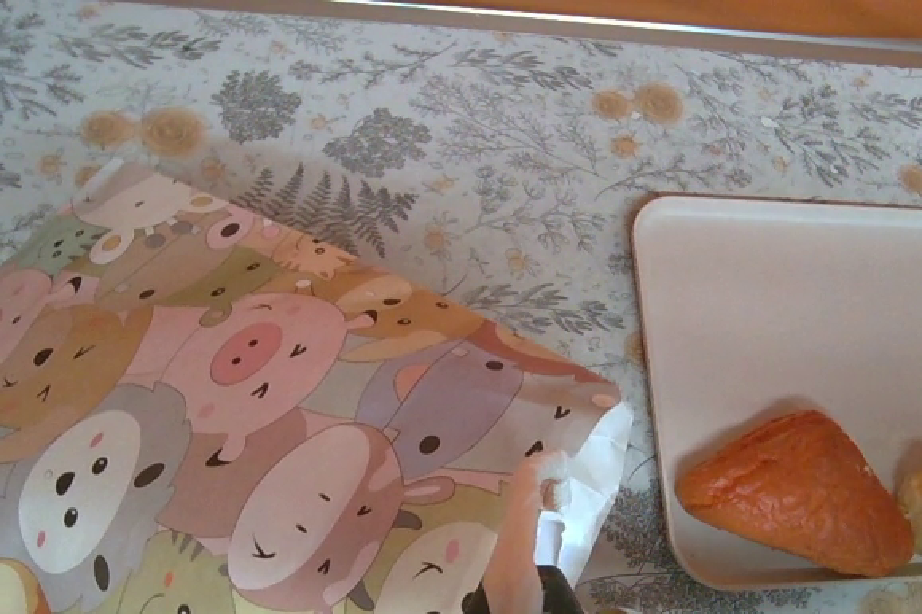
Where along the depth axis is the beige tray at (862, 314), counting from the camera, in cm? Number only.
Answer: 45.0
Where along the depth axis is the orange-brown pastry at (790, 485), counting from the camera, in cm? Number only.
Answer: 35.2
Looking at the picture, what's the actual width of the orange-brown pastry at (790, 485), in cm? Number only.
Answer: 11.9
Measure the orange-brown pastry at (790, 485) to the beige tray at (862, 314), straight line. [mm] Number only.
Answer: 175
